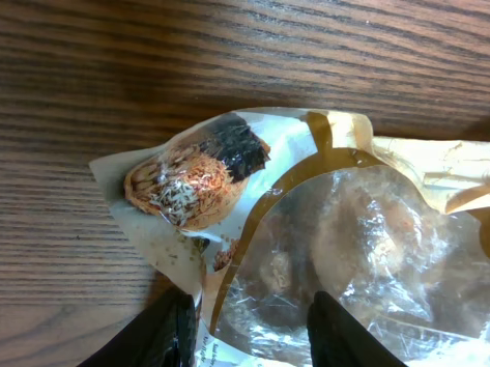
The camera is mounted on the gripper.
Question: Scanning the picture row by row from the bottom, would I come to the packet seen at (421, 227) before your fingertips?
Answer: no

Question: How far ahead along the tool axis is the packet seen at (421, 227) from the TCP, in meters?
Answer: 0.021

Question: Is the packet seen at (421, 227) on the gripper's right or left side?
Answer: right

